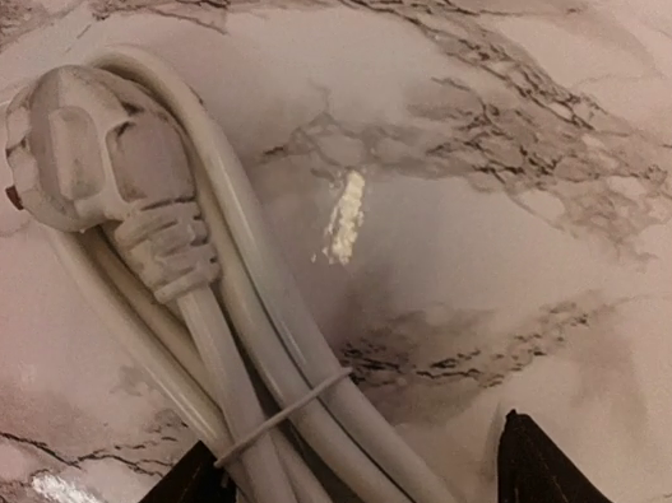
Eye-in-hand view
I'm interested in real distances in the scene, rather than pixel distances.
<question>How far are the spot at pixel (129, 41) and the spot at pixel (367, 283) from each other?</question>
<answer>I'd say 98 mm.</answer>
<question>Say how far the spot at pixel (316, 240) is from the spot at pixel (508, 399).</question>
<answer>Just about 62 mm.</answer>
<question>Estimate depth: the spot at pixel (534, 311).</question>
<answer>Around 103 mm.</answer>
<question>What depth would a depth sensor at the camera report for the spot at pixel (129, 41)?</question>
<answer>It's about 111 mm away.</answer>
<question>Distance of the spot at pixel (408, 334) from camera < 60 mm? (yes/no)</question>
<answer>No</answer>
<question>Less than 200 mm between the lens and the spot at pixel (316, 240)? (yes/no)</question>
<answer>Yes</answer>
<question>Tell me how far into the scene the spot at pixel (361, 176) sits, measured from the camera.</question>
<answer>About 106 mm.</answer>
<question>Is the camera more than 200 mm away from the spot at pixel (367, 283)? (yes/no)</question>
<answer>No</answer>
